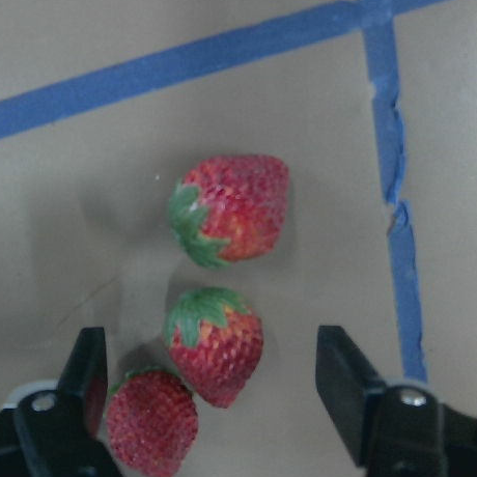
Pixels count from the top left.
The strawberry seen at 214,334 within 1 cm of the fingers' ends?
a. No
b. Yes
a. No
